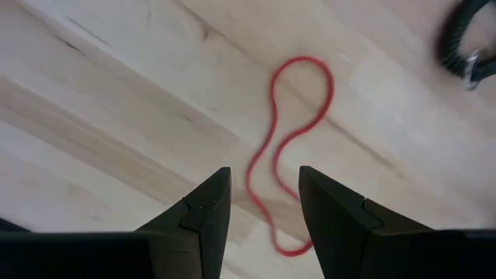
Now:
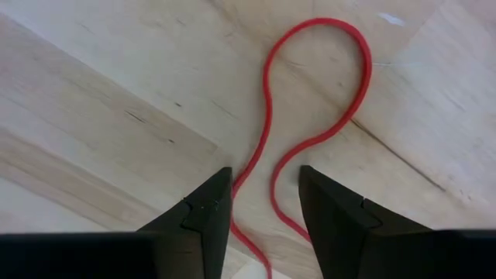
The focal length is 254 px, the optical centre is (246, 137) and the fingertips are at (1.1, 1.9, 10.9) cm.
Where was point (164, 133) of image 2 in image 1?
[204, 129]
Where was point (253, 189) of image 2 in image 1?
[262, 166]
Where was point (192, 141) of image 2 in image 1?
[223, 134]
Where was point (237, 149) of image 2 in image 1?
[253, 139]
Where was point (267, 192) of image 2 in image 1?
[271, 168]
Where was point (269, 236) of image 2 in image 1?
[272, 201]
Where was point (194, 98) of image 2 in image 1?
[225, 105]
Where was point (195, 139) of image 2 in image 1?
[225, 133]
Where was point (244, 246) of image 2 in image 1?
[255, 210]
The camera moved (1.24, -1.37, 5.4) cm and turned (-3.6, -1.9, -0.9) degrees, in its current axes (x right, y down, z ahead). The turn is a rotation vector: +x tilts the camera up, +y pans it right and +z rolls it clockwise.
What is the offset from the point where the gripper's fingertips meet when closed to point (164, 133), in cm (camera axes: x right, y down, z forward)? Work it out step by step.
Match in image 1: (204, 129)
Lens distortion: small
Corrected for the turn = (204, 129) rotated by (3.6, 1.9, 0.9) degrees = (213, 112)
Parallax in x = 213 − 164 = 49 px
Pixels from centre = 213 − 246 = -33 px
Depth = (focal length × move right − pixels from centre × move ahead) ÷ parallax = (254 × 1.24 − (-33) × 5.4) ÷ 49 = (314.96 − (-178.2)) ÷ 49 = 493.16 ÷ 49 = 10.1 cm
Right of the camera = (x − centre x) × depth ÷ focal length = (164 − 246) × 10.1 ÷ 254 = -3.3 cm
Down from the camera = (y − centre y) × depth ÷ focal length = (133 − 137) × 10.1 ÷ 254 = -0.2 cm
From the fingertips = (right, down, depth) − fingertips = (-3.3, -0.2, 10.1) − (1.1, 1.9, 10.9) = (-4.4, -2.1, -0.8) cm
If I closed now, would that point be between the fingertips? no
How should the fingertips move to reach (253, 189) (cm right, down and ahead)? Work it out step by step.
Match in image 1: (262, 166)
Lens distortion: small
Corrected for the turn = (262, 166) rotated by (3.6, 1.9, 0.9) degrees = (270, 150)
Parallax in y = 150 − 189 = -39 px
Pixels from centre = 150 − 137 = 13 px
Depth = (focal length × move down − pixels from centre × move ahead) ÷ parallax = (254 × (-1.37) − 13 × 5.4) ÷ (-39) = (-347.98 − 70.2) ÷ (-39) = -418.18 ÷ (-39) = 10.7 cm
Right of the camera = (x − centre x) × depth ÷ focal length = (253 − 246) × 10.7 ÷ 254 = 0.3 cm
Down from the camera = (y − centre y) × depth ÷ focal length = (189 − 137) × 10.7 ÷ 254 = 2.2 cm
From the fingertips = (right, down, depth) − fingertips = (0.3, 2.2, 10.7) − (1.1, 1.9, 10.9) = (-0.8, 0.3, -0.2) cm
If I closed now, would that point be between the fingertips? yes
